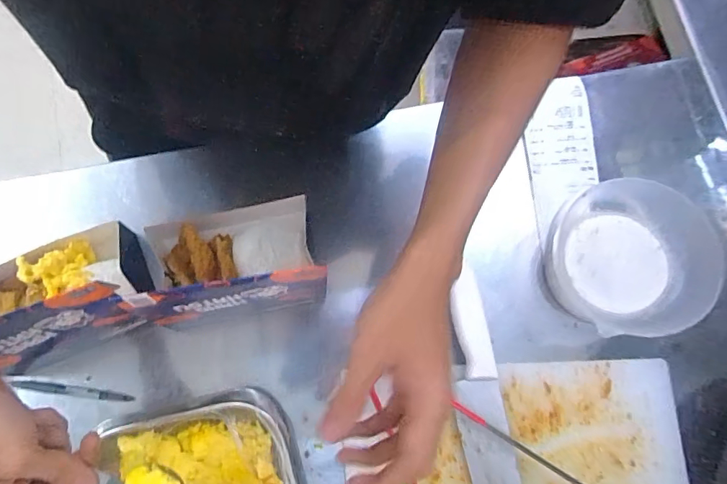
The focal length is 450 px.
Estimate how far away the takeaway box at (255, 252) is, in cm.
44.6
